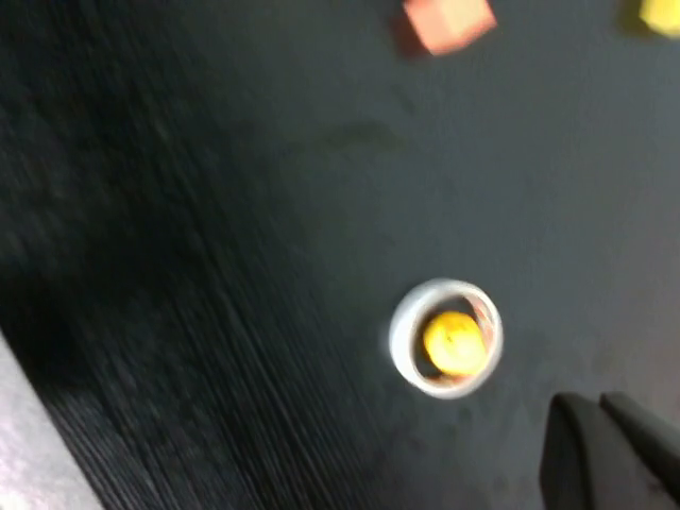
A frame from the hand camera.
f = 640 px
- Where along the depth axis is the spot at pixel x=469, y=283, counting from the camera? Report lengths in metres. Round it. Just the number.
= 0.55
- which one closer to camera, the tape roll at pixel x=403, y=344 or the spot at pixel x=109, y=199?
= spot at pixel x=109, y=199
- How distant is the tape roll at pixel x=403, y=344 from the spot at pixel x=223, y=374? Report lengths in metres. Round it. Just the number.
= 0.15
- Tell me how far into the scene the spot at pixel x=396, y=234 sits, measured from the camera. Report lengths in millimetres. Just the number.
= 512
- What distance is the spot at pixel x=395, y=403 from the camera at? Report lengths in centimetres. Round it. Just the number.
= 54
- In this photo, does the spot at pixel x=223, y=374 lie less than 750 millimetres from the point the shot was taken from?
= Yes.
